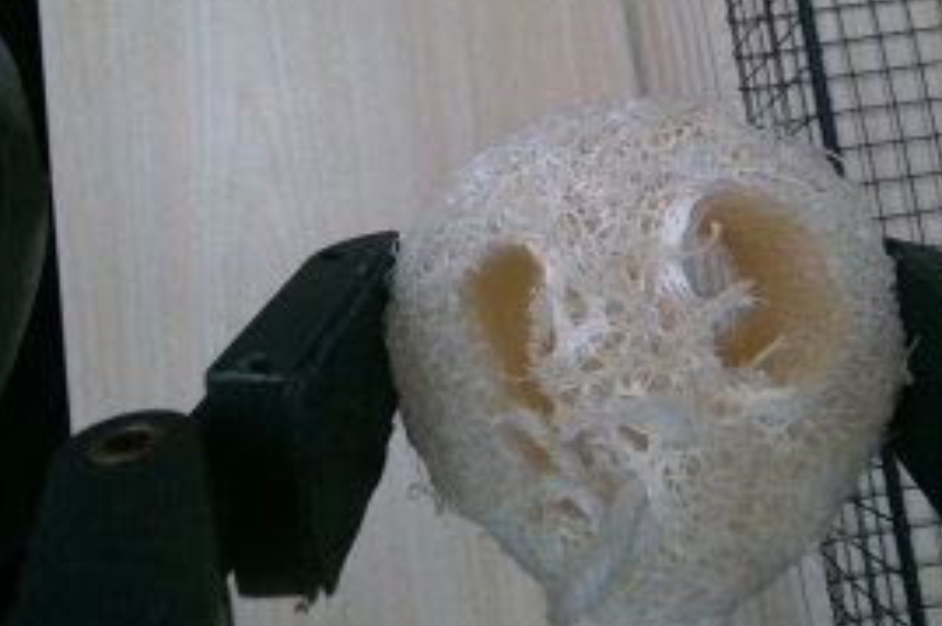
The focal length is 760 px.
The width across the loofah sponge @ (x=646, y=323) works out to 56 mm.
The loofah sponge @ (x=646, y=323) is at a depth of 79 mm.
